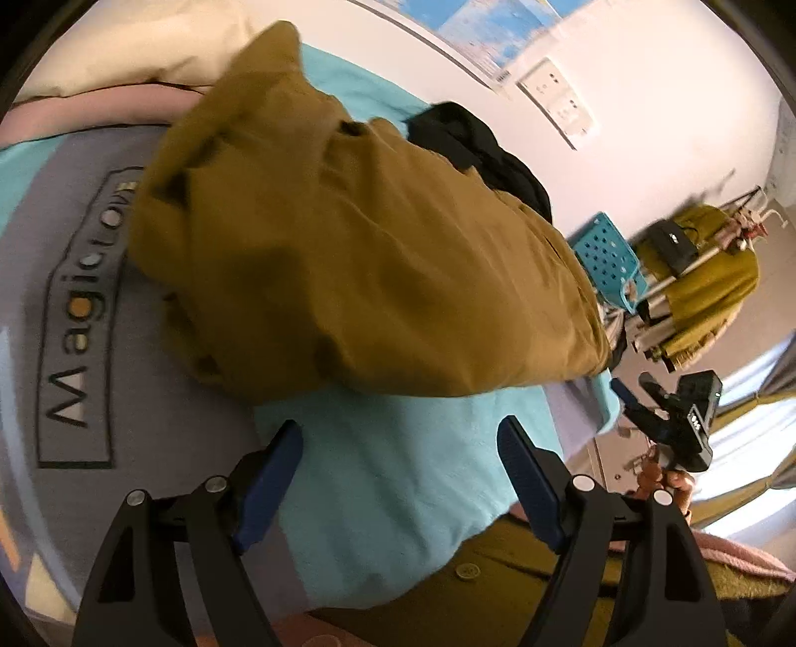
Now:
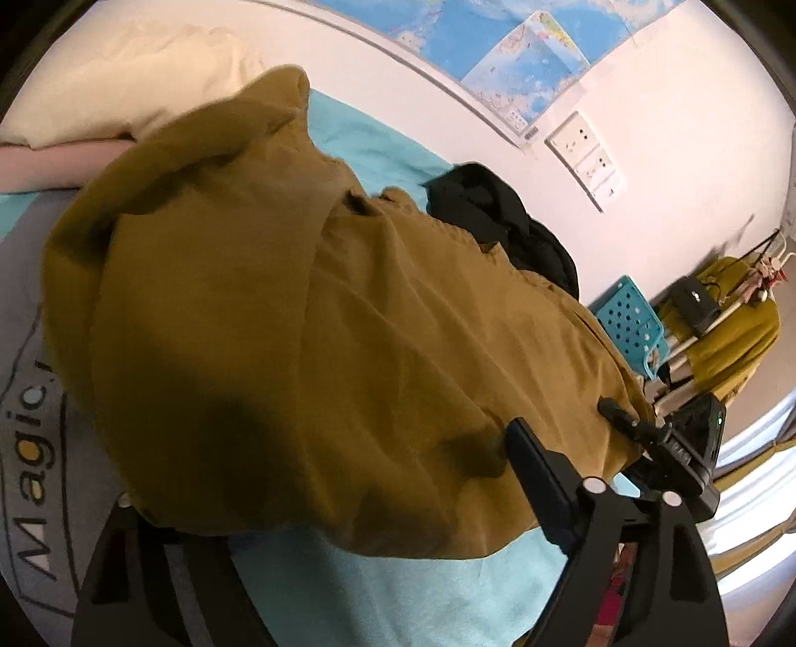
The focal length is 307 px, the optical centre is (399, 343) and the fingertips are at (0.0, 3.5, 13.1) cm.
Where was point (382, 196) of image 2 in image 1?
[369, 124]
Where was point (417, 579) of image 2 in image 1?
[419, 417]
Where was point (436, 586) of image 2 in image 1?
[434, 423]
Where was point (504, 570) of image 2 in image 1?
[491, 423]
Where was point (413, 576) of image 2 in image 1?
[416, 416]
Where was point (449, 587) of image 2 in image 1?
[446, 426]
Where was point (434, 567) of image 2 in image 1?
[432, 409]
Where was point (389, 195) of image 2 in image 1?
[375, 124]
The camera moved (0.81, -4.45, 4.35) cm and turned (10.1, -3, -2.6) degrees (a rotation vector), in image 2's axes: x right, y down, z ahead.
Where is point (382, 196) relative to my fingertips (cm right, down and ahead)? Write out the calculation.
In image 1: (369, 124)
Lens distortion: too large to triangulate
Estimated depth ≈ 24.2 cm
Right of the camera ≈ -1.4 cm
Down from the camera ≈ -12.6 cm
From the fingertips = (right, down, depth) − fingertips = (-1.4, -12.6, 24.2) − (0.0, 3.5, 13.1) = (-1.4, -16.1, 11.1) cm
Would closing now pinch that exact spot? no
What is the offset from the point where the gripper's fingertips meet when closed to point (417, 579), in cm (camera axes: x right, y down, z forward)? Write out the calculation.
In image 1: (419, 417)
Lens distortion: too large to triangulate
Estimated depth ≈ 11.2 cm
Right of the camera ≈ 0.8 cm
Down from the camera ≈ 11.1 cm
From the fingertips = (right, down, depth) − fingertips = (0.8, 11.1, 11.2) − (0.0, 3.5, 13.1) = (0.8, 7.6, -1.9) cm
Would closing now pinch that exact spot? no
